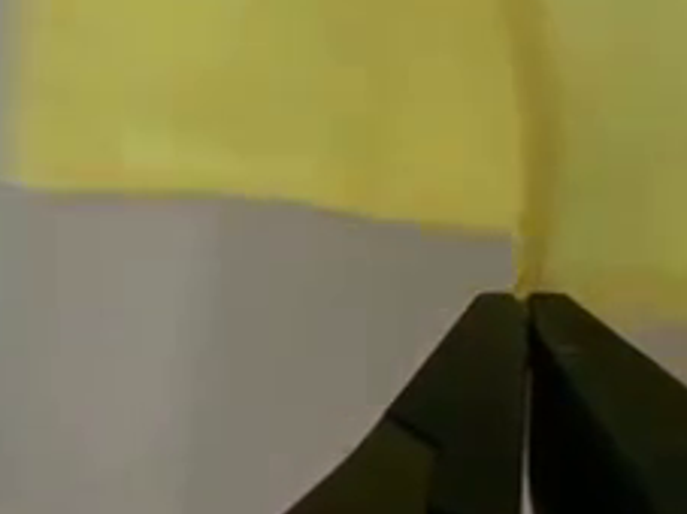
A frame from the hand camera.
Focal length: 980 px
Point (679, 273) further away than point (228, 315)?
No.
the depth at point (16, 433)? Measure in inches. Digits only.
8.8
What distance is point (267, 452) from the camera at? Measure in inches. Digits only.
8.0
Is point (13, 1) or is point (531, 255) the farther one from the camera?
point (13, 1)
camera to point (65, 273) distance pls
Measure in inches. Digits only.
8.5
